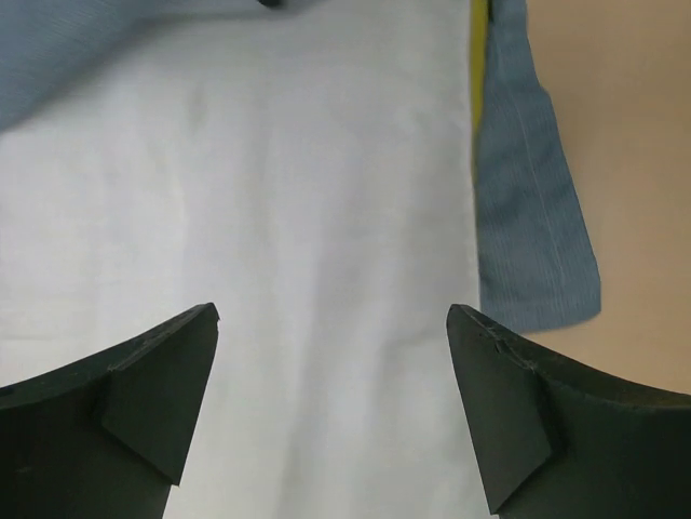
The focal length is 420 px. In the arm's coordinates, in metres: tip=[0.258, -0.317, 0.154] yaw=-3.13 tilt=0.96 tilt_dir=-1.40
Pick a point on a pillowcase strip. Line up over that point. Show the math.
Pillowcase strip: at (529, 216)
Spot straight below the gripper: (388, 299)
Error right in the picture ~ 0.091 m
Error up in the picture ~ 0.052 m
Picture right, in the arm's axes = (cos(yaw), sin(yaw)) = (cos(-3.13), sin(-3.13)) = (-1.000, -0.012)
Picture up, in the arm's axes = (-sin(yaw), cos(yaw)) = (0.012, -1.000)
Move = error right * picture right + error up * picture up = 0.091 * (-1.000, -0.012) + 0.052 * (0.012, -1.000) = (-0.090, -0.053) m
Target = tip + move = (0.258, -0.317) + (-0.090, -0.053) = (0.168, -0.370) m
Length of the move = sqrt((-0.090)**2 + (-0.053)**2) = 0.104 m
Lined up before the move (within 0.02 m)? 0.104 >= 0.02, so no
